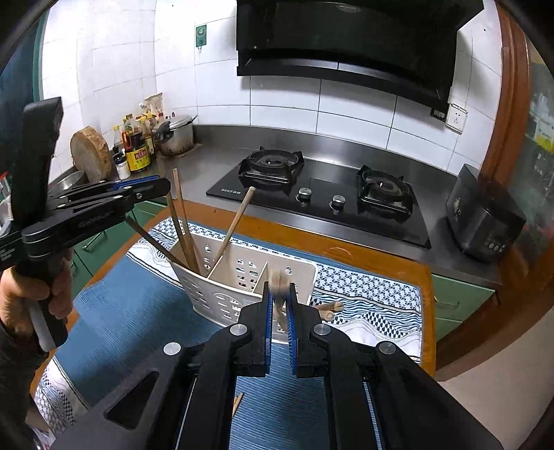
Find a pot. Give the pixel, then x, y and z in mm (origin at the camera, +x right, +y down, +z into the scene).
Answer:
(172,135), at (-500, -486, 862)

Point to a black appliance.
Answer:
(484,221)

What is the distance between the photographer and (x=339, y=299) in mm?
373

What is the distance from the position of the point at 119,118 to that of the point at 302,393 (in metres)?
1.338

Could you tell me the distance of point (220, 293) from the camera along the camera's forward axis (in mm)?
246

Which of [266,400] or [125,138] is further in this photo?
[125,138]

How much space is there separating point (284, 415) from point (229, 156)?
38.33 inches

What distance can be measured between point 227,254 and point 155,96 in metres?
1.220

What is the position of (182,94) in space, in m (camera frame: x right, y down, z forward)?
(-0.523, -0.789, 0.918)

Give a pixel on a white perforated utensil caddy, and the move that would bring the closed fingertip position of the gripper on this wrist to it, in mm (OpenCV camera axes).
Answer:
(243,277), offset (-51, 27, 186)

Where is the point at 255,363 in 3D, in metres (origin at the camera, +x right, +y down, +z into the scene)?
(-0.007, 0.043, 0.063)

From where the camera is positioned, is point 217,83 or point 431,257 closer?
point 431,257

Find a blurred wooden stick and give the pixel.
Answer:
(278, 287)

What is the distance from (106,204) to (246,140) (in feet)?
3.241

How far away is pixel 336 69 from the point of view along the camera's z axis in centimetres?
61.7

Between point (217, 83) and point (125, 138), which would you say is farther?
point (217, 83)

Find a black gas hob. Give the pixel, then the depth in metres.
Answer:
[322, 201], 0.665 metres

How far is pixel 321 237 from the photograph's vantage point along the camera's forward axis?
52.2 cm

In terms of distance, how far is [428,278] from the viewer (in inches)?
16.47

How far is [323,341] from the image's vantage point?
0.070 meters

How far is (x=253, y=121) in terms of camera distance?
93.3cm

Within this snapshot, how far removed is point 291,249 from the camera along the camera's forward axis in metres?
0.485
